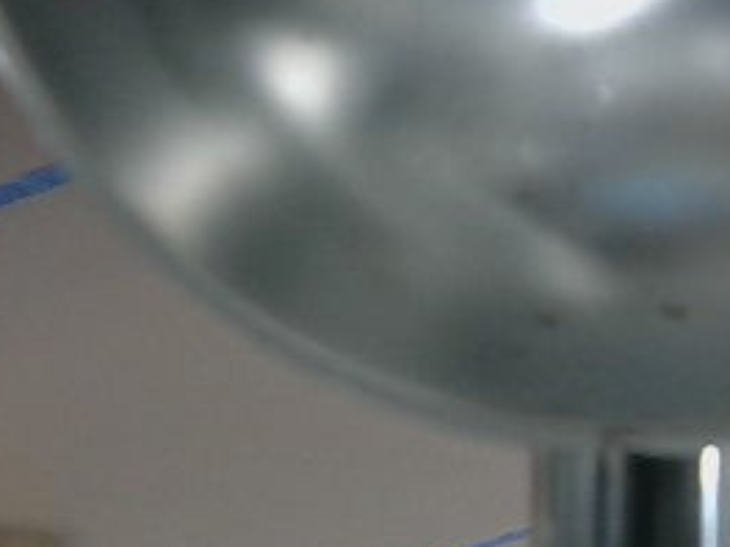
Query: whether the spot at pixel column 507, row 335 is farther from the viewer than the spot at pixel column 53, row 476
Options: Yes | No
Result: No
Query: What's the additional depth of the spot at pixel column 236, row 462 compared with the spot at pixel column 330, row 147?
Options: 0.23 meters | 0.50 meters | 1.08 meters
Result: 0.50 meters
Query: Estimate depth: the spot at pixel column 476, row 534.
Options: 0.71 meters | 1.29 meters
Result: 0.71 meters
